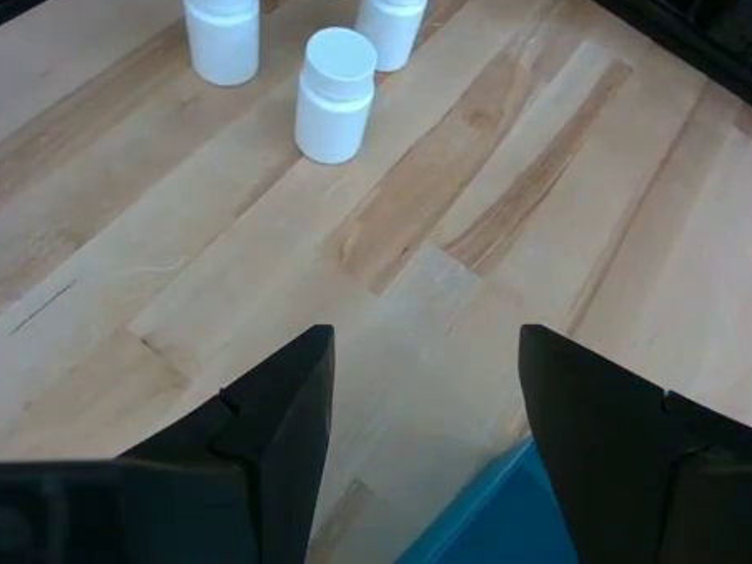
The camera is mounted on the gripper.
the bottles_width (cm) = 3.9
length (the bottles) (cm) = 7.7
